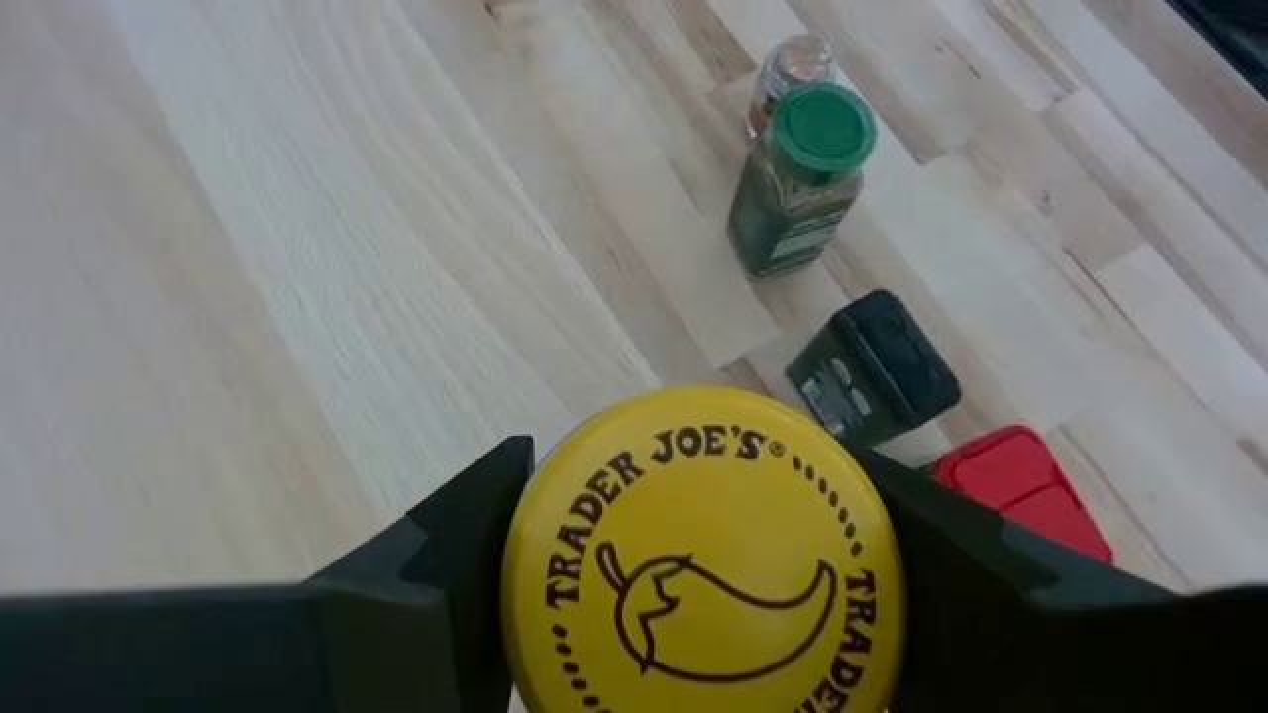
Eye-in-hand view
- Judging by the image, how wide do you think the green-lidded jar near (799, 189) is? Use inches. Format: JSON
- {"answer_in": 2.0}
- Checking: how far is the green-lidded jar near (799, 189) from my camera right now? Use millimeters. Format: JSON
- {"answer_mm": 280}
